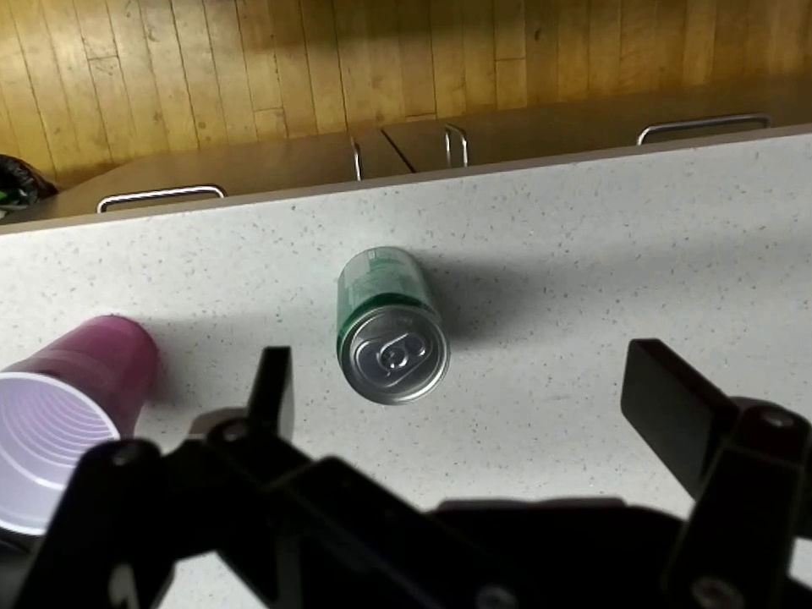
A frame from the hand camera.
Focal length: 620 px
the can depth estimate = 11.6 inches
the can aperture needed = 2.0 inches
